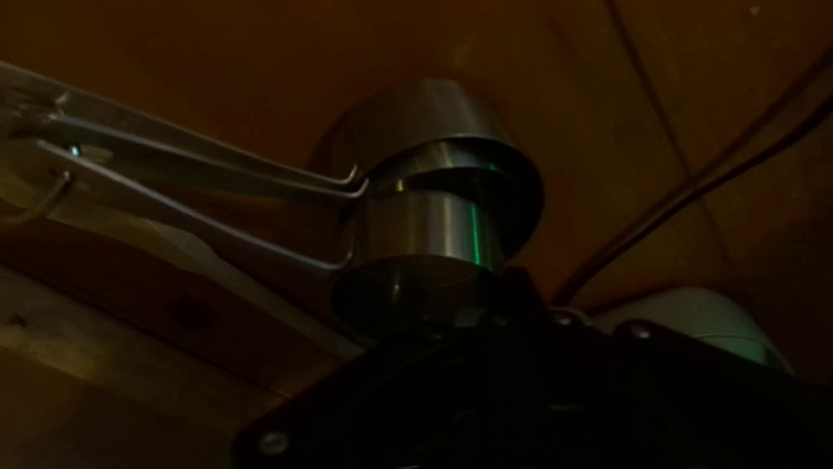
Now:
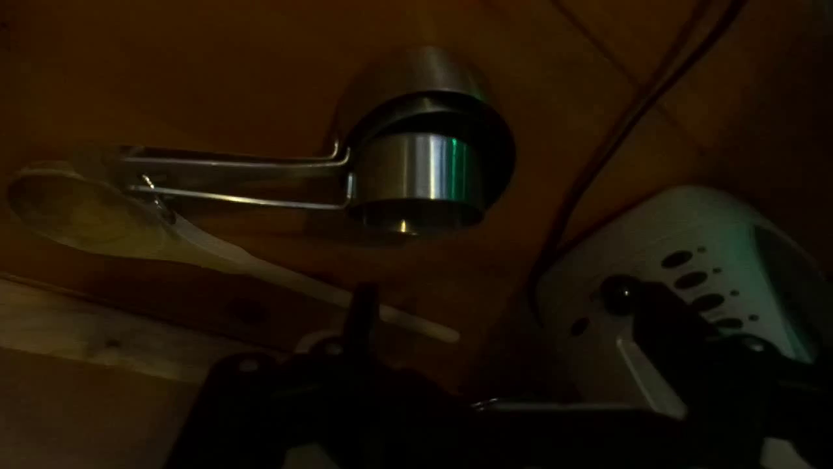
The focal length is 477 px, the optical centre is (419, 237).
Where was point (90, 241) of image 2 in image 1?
[23, 194]
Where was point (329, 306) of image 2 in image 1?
[288, 330]
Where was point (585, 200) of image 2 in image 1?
[596, 279]
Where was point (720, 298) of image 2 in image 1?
hidden
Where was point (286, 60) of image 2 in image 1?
[323, 44]
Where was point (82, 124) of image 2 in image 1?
[53, 54]
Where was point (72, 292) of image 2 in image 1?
out of view
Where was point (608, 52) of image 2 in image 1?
[671, 130]
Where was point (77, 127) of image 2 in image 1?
[45, 55]
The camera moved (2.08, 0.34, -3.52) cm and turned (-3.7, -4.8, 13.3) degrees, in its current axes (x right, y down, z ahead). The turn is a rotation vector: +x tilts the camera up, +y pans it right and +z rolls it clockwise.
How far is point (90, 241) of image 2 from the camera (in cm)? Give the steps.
Match in image 1: (23, 194)
Lens distortion: small
Without the rotation = (23, 194) rotated by (3.7, 4.8, -13.3) degrees = (83, 249)
Disparity in y = 249 - 241 = 8 px, too small to triangulate
Depth ≈ 26.3 cm
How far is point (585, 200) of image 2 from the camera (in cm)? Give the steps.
Match in image 1: (596, 279)
Lens distortion: small
Without the rotation = (596, 279) rotated by (3.7, 4.8, -13.3) degrees = (644, 201)
Disparity in x = 644 - 585 = 59 px
Pixels from centre = 644 - 419 = 225 px
Depth = (focal length × move right - pixels from centre × move ahead) / disparity = (477 × 2.08 - 225 × (-3.52)) / 59 = (992.16 - (-792)) / 59 = 1784.16 / 59 = 30.2 cm
